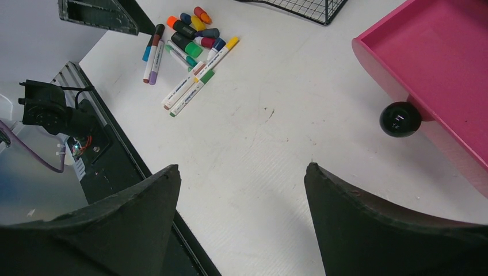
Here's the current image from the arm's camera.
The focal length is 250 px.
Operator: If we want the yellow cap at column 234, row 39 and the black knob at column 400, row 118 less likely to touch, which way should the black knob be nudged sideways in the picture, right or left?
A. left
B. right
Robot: B.
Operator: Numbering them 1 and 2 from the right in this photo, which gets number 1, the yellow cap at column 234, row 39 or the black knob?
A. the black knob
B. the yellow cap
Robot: A.
